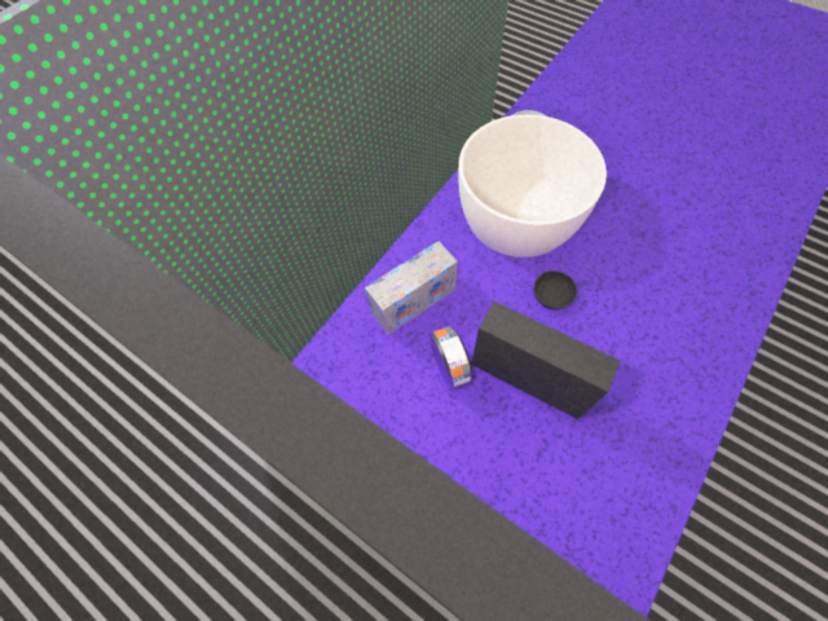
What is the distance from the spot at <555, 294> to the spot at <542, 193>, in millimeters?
211 millimetres

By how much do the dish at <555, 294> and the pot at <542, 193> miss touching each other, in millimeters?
35 millimetres

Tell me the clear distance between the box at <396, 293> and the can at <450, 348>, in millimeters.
57 millimetres

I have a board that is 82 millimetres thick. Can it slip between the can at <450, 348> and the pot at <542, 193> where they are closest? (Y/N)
Y

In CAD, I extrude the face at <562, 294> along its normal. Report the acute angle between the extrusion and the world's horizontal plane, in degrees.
89 degrees

